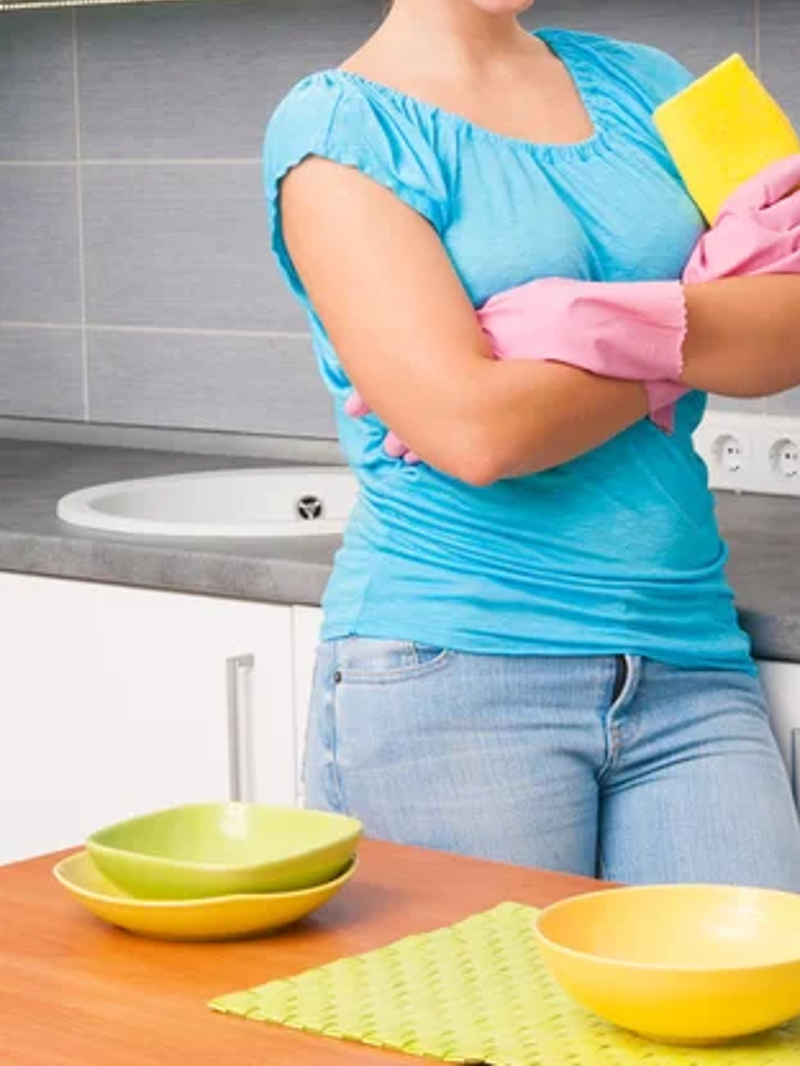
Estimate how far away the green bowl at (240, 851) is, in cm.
314.0
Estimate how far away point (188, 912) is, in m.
3.050
